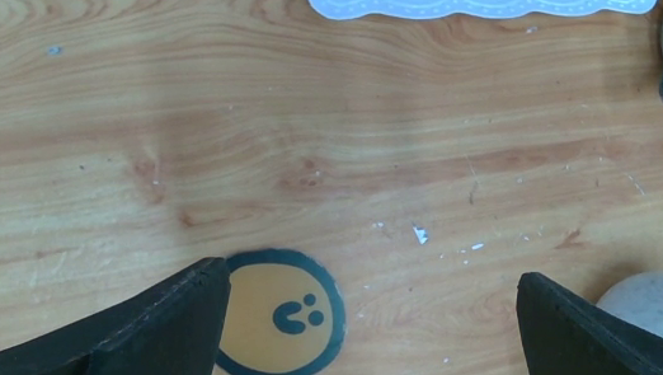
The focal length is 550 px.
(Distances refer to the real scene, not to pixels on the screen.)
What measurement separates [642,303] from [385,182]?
0.182 m

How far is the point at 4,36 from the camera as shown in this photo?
0.976 feet

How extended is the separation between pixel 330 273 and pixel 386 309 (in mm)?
44

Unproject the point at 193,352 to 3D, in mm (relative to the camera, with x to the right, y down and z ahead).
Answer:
(-31, 37, 124)

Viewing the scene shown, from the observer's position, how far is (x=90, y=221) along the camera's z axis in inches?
12.09

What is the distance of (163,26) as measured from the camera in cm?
31.5

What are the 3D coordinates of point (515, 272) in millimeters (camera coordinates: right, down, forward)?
(127, 59, 368)

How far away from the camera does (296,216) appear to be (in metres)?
0.333

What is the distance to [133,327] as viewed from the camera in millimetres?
96

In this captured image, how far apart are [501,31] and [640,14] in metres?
0.119

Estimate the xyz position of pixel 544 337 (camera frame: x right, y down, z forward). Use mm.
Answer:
(48, 34, 119)

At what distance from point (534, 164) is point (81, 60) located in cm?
28.5

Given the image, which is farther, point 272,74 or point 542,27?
point 542,27

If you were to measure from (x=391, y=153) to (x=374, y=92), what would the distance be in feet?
0.129

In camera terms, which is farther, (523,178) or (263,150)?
(523,178)

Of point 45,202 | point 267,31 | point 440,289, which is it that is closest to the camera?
point 45,202

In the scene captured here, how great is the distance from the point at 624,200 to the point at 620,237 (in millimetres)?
27

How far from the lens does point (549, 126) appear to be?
373 mm

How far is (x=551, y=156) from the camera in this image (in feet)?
1.225

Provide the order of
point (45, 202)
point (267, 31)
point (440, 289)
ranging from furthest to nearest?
point (440, 289), point (267, 31), point (45, 202)

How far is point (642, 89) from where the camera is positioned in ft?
1.282

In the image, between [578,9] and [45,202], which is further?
[578,9]

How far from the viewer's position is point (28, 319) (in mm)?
301
